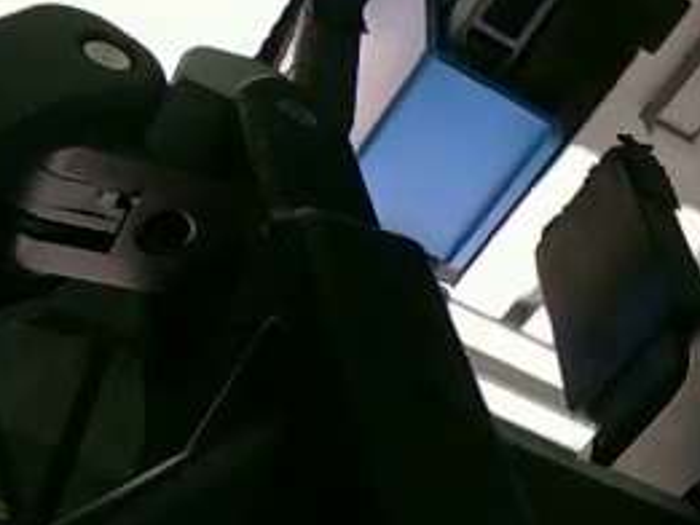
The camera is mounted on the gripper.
### Point (527, 38) is how far from the camera? [centimetres] Digits only.
13.5

### Point (358, 282) is how far from point (392, 504)? [centimetres] Digits only.
2.2

### For this photo, is point (41, 231) or point (371, 164) closer to the camera?
point (41, 231)

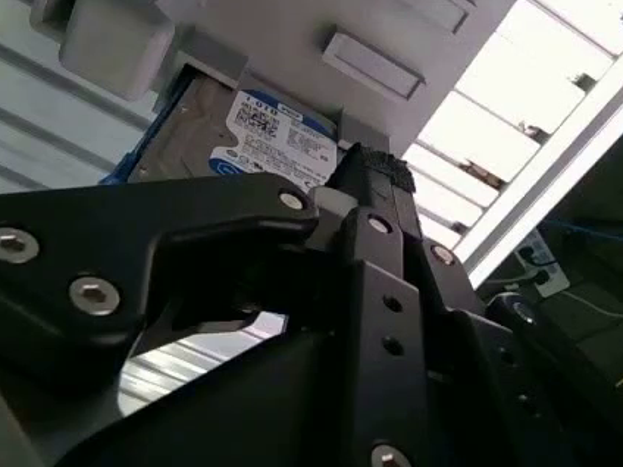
### Point (419, 382) is how far from the camera? [centimetres] Digits only.
7.9

### Point (419, 382) is how far from point (459, 203)? [centimetres] Digits only.
31.5

### For this photo, is point (41, 229) or point (124, 49) closer to the camera?
point (41, 229)

